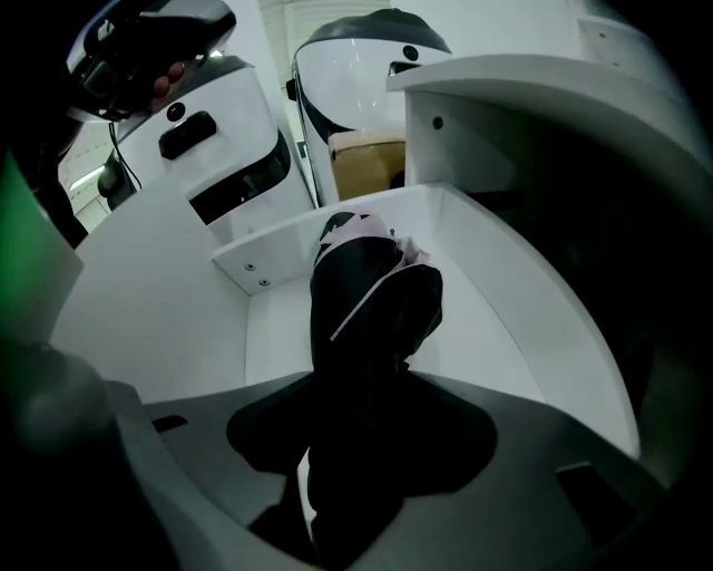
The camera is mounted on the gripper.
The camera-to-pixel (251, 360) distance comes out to 7.0 in.
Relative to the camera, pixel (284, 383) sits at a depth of 2.9 in.
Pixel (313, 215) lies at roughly 7.2 in from the camera.
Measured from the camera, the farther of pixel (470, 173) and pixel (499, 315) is pixel (470, 173).
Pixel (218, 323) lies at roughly 6.2 in from the camera.
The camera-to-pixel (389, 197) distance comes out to 7.6 in.
